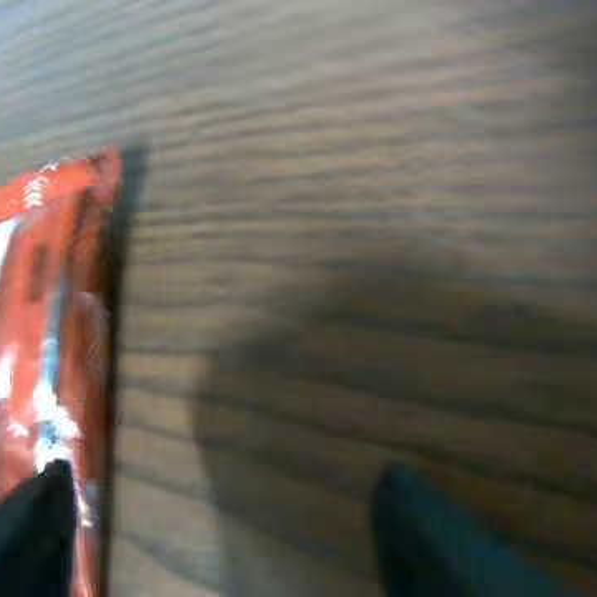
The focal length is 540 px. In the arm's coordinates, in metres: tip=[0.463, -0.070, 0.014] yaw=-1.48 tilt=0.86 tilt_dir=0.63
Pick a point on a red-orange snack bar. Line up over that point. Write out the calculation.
Red-orange snack bar: at (20, 365)
Where the gripper would land: (263, 483)
Gap right in the picture ~ -0.054 m
Gap up in the picture ~ 0.025 m
Picture right, in the arm's axes = (cos(yaw), sin(yaw)) = (cos(-1.48), sin(-1.48)) = (0.091, -0.996)
Picture up, in the arm's axes = (-sin(yaw), cos(yaw)) = (0.996, 0.091)
Move = gap right * picture right + gap up * picture up = -0.054 * (0.091, -0.996) + 0.025 * (0.996, 0.091) = (0.020, 0.056) m
Target = tip + move = (0.463, -0.070) + (0.020, 0.056) = (0.483, -0.014) m
Distance to move = sqrt(0.020**2 + 0.056**2) = 0.059 m
Lined up before moving (within 0.02 m)? 0.059 >= 0.02, so no
